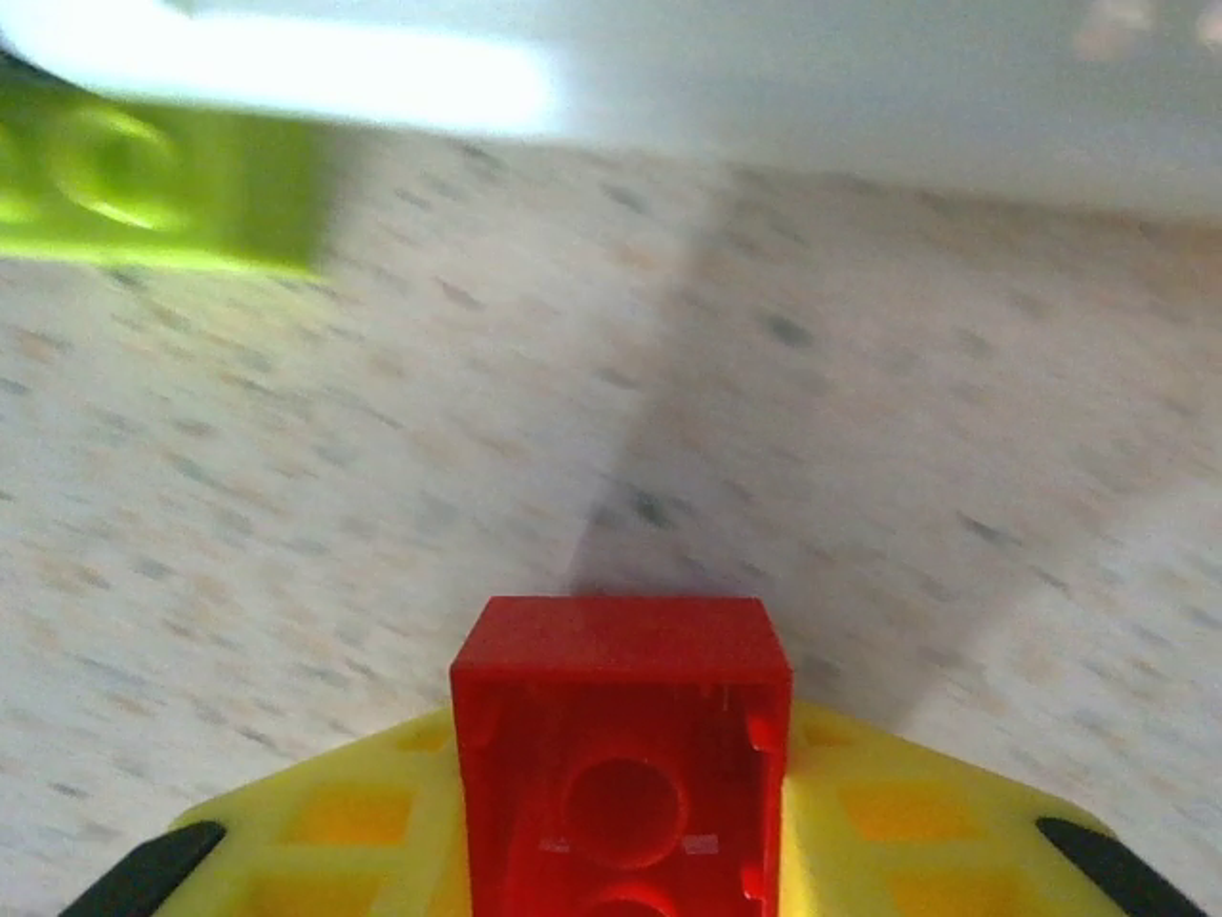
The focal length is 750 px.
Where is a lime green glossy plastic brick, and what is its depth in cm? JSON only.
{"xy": [111, 182], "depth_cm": 6.9}
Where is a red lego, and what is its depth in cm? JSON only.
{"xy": [621, 725], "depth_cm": 7.5}
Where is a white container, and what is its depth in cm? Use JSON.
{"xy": [516, 65], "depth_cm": 5.2}
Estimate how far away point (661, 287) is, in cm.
8.7
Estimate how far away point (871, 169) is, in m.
0.083
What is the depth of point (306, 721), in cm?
10.1
